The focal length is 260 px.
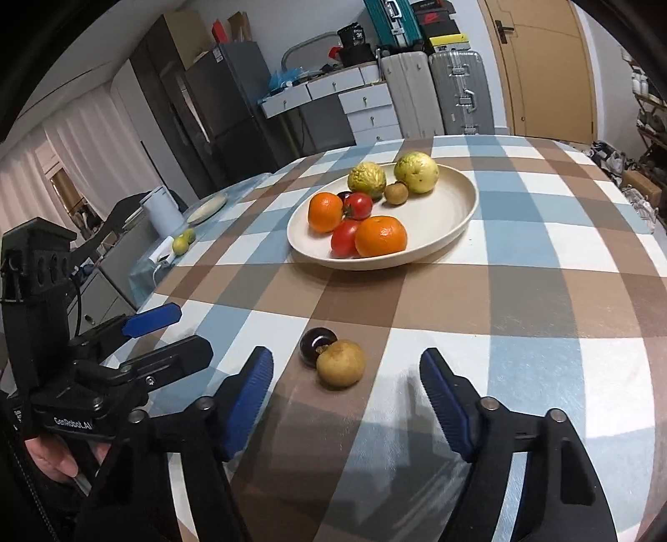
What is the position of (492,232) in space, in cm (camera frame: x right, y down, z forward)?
(13.3, -5.2, 20.1)

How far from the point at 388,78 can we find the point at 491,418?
1.801 meters

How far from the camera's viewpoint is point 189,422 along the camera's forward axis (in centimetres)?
6.1

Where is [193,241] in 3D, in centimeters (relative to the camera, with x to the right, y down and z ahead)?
(-49.0, -15.2, 71.1)

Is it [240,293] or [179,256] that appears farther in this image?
[179,256]

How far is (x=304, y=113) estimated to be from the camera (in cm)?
191.2

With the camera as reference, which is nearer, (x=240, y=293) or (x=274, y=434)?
(x=274, y=434)

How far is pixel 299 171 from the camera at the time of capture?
20.14 inches

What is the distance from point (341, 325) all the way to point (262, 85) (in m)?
2.381

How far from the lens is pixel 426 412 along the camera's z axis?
0.122 meters

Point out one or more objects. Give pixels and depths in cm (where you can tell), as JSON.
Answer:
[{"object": "dark plum", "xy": [316, 343], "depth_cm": 15.4}, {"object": "brown round fruit", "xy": [341, 364], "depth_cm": 13.4}, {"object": "cream plate", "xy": [459, 217]}]

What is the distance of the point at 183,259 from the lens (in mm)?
395

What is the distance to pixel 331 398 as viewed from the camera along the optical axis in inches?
5.74

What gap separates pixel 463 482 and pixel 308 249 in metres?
0.230

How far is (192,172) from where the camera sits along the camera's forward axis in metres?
2.302

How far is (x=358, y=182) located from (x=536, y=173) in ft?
0.818

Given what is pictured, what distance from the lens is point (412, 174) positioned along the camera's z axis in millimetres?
246

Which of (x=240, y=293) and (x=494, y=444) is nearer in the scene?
(x=494, y=444)
